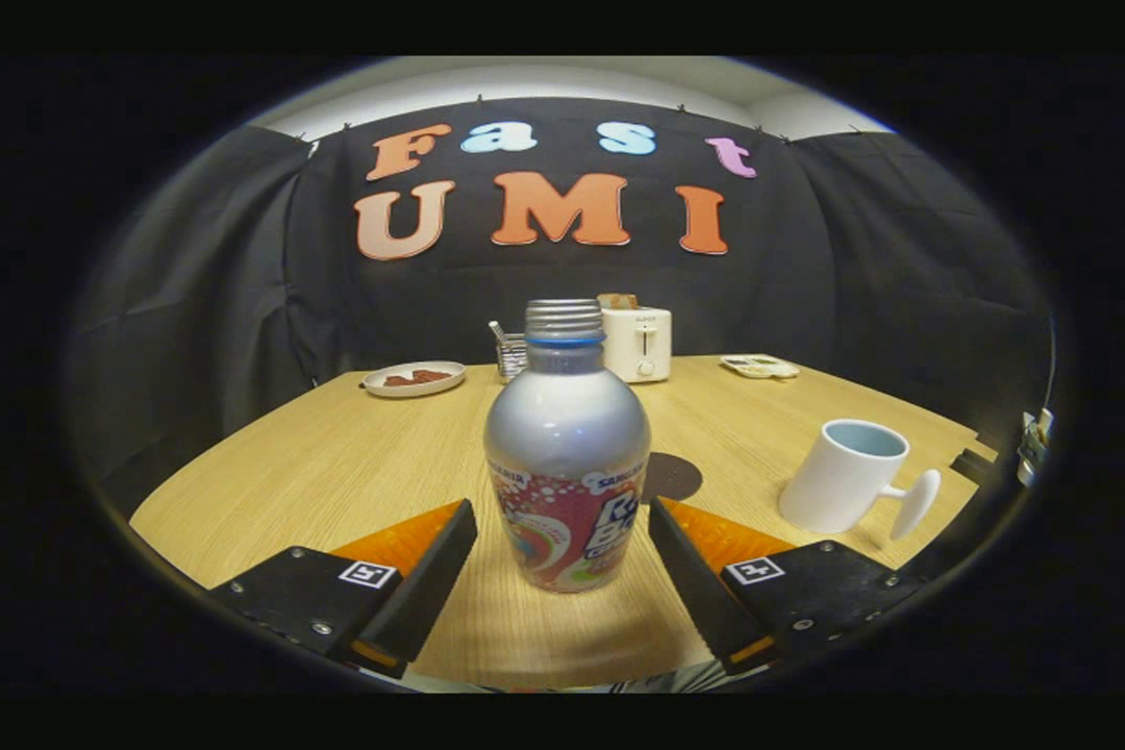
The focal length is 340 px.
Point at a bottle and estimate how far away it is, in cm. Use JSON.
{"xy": [568, 423], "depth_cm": 10.1}
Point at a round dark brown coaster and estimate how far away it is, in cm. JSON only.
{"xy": [674, 477], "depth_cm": 24.4}
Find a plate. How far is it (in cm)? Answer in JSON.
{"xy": [392, 392], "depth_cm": 47.3}
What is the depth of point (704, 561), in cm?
8.4
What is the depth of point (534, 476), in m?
0.104
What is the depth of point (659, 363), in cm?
50.8
